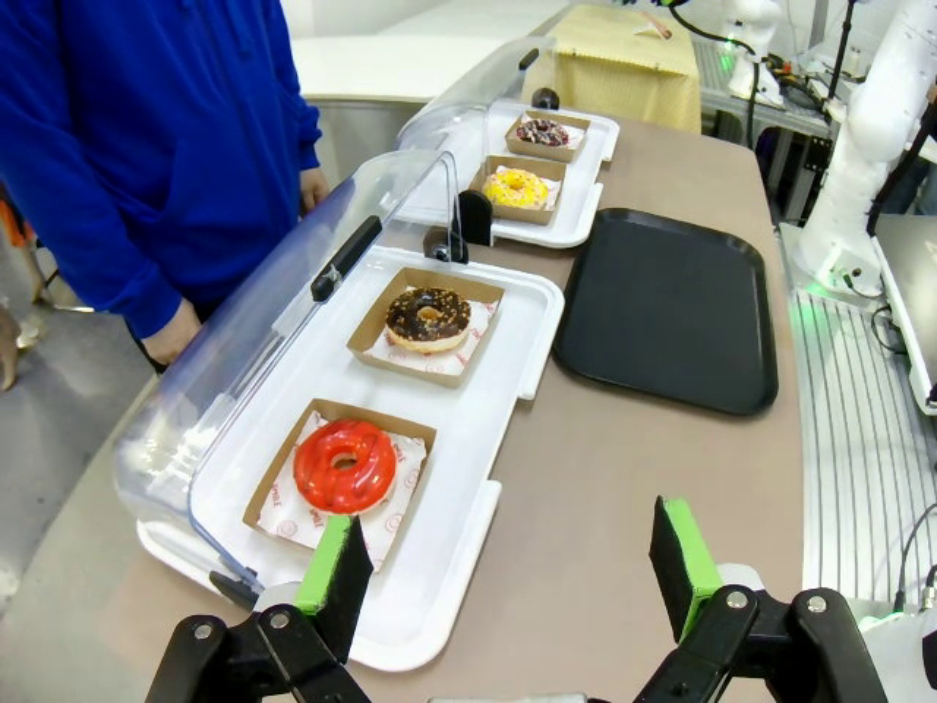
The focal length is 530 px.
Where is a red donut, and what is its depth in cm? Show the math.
Position in the image: (346, 462)
Edge pixels: (295, 467), (396, 467)
Size in pixels = 396 − 295 = 101 px
Actual size ≈ 9.0 cm
Distance = focal length × actual size / size in pixels = 530 × 9.0 / 101 = 47.2 cm
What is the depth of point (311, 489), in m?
0.433
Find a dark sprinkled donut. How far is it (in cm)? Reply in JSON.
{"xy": [548, 132], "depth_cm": 88.2}
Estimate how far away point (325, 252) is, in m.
0.395
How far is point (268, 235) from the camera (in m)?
0.728
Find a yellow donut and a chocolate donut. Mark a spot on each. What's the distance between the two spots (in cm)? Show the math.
Yellow donut: at (516, 189), depth ≈ 75.1 cm
Chocolate donut: at (428, 318), depth ≈ 58.1 cm
Difference across the image ≈ 23.4 cm
Depth difference = 75.1 − 58.1 = 17.0 cm
Straight-line distance = √(difference across the image² + depth difference²) = √(23.4² + 17.0²) = 28.9 cm
